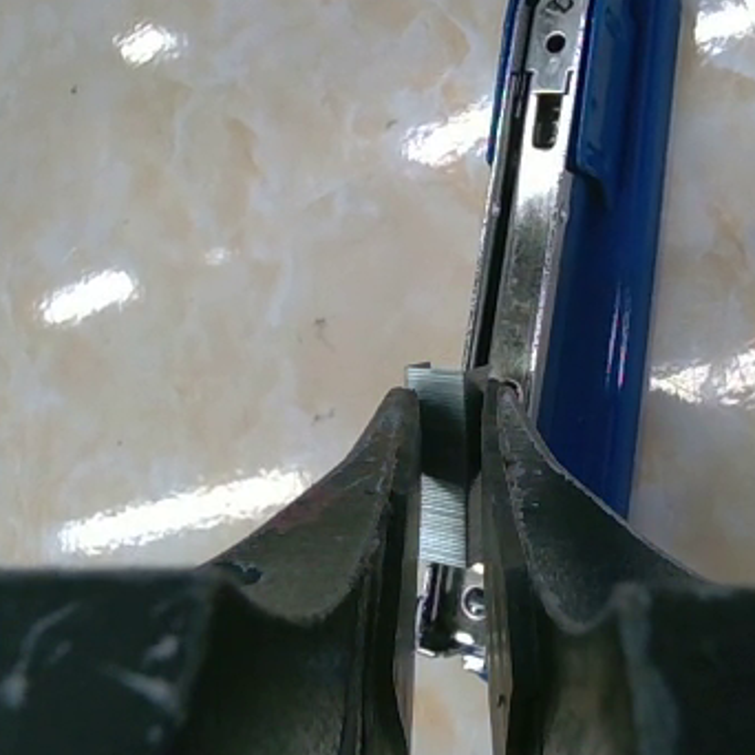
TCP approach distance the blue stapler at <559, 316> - 2.2 centimetres
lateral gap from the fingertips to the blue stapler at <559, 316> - 1.9 centimetres to the right
